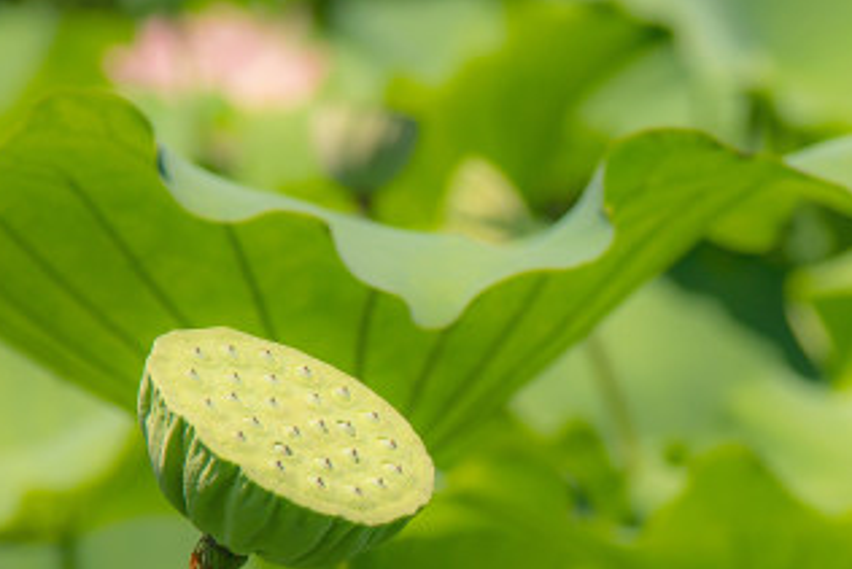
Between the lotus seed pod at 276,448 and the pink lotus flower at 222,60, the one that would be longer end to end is the pink lotus flower.
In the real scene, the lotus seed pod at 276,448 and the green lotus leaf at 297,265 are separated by 0.16 m, point to point.
